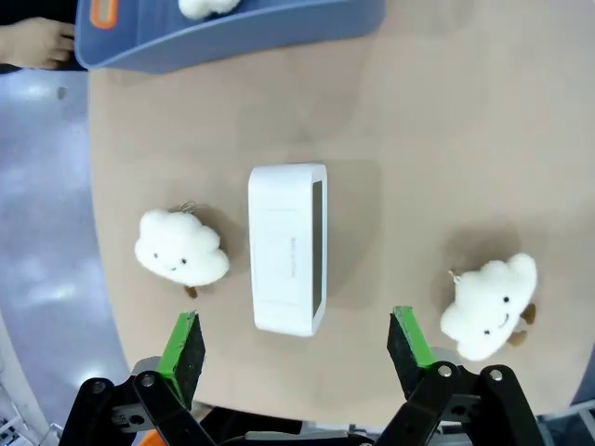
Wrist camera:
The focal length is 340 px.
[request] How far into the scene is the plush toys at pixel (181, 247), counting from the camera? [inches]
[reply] About 11.7 inches
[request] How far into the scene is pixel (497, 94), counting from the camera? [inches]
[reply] About 9.7 inches
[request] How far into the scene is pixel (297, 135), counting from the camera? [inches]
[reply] About 11.7 inches
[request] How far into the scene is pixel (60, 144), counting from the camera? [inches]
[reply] About 54.7 inches
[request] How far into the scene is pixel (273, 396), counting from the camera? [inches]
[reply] About 14.3 inches
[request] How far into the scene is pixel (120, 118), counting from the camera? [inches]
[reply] About 13.3 inches
